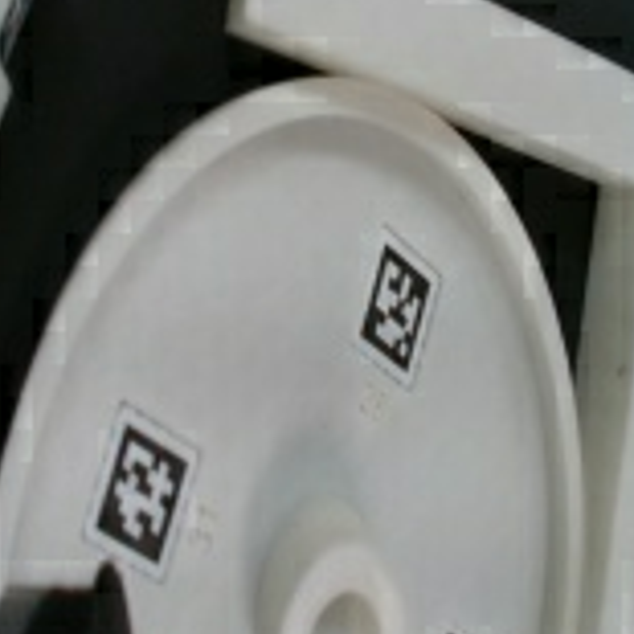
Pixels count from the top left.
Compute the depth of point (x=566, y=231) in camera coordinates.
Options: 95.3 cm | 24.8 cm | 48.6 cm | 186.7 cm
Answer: 24.8 cm
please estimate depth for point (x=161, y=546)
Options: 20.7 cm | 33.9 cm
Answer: 20.7 cm
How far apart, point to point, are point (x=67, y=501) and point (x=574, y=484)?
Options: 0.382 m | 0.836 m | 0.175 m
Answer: 0.175 m
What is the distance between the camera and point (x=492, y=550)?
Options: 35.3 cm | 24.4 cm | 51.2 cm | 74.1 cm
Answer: 24.4 cm
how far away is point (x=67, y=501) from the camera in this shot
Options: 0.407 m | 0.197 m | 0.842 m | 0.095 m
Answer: 0.197 m
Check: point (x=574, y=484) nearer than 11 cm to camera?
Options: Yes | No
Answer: No
